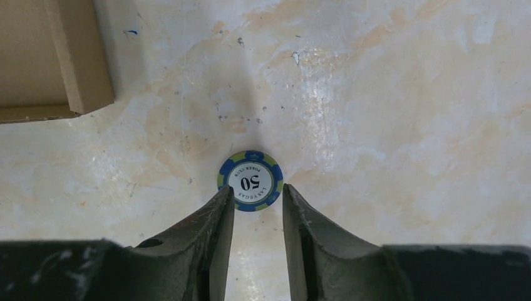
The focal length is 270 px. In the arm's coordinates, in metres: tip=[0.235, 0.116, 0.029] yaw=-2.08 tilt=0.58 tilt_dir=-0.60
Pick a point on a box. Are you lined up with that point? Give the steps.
Box: pixel (56, 86)
Spot straight below the gripper: (257, 181)
Gap right in the image ≈ -0.103 m
Gap up in the image ≈ 0.055 m
Image right, in the arm's axes = (cos(yaw), sin(yaw)) = (cos(-2.08), sin(-2.08)) = (-0.487, -0.873)
Image up, in the arm's axes = (-sin(yaw), cos(yaw)) = (0.873, -0.487)
Move = gap right · image right + gap up · image up = -0.103 · (-0.487, -0.873) + 0.055 · (0.873, -0.487) = (0.098, 0.063) m
Target = tip + move = (0.235, 0.116) + (0.098, 0.063) = (0.333, 0.179) m
Length of the move = √(0.098² + 0.063²) = 0.117 m
Lined up (within 0.02 m)? 0.117 ≥ 0.02, so no
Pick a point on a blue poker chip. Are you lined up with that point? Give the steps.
Blue poker chip: pixel (249, 170)
Spot straight below the gripper: (257, 181)
Gap right in the image ≈ -0.004 m
Gap up in the image ≈ 0.007 m
Image right, in the arm's axes = (cos(yaw), sin(yaw)) = (cos(-2.08), sin(-2.08)) = (-0.487, -0.873)
Image up, in the arm's axes = (-sin(yaw), cos(yaw)) = (0.873, -0.487)
Move = gap right · image right + gap up · image up = -0.004 · (-0.487, -0.873) + 0.007 · (0.873, -0.487) = (0.008, 0.000) m
Target = tip + move = (0.235, 0.116) + (0.008, 0.000) = (0.243, 0.116) m
Length of the move = √(0.008² + 0.000²) = 0.008 m
Lined up (within 0.02 m)? 0.008 < 0.02, so yes
